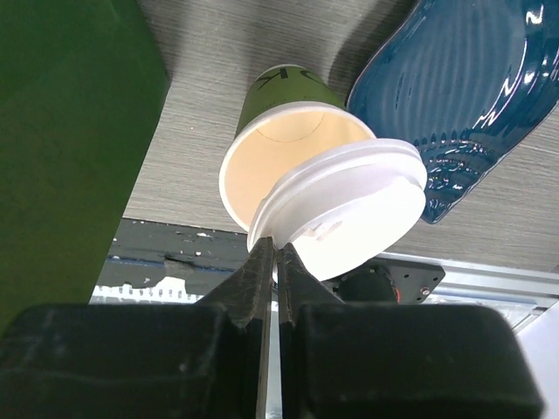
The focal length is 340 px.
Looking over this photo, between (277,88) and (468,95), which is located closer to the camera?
(277,88)

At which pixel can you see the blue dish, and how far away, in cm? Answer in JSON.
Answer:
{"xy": [472, 97], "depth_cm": 26.3}

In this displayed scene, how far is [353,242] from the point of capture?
0.550 ft

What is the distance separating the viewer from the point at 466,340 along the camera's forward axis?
32mm

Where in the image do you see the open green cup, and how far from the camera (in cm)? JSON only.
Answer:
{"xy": [284, 87], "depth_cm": 19.1}

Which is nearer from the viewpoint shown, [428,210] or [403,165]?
[403,165]

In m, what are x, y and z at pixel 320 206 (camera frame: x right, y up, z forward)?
(0.015, 0.001, 0.131)

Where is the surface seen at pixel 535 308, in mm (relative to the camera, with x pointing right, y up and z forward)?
(373, -146, 495)

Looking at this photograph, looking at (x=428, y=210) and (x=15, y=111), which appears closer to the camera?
(x=15, y=111)

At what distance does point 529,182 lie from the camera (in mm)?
338

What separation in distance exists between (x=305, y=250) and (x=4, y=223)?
11.8 cm

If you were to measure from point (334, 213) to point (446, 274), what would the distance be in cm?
35.9

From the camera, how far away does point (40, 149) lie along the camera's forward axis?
139 mm

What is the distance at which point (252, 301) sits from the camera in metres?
0.082

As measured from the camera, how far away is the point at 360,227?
16.0cm

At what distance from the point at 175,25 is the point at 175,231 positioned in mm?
191

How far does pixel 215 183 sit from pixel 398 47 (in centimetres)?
18.2

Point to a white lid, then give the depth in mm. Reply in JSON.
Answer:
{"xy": [349, 205], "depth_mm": 130}

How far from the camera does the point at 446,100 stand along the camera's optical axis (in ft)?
0.868

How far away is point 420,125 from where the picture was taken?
10.83 inches

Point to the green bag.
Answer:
[71, 131]
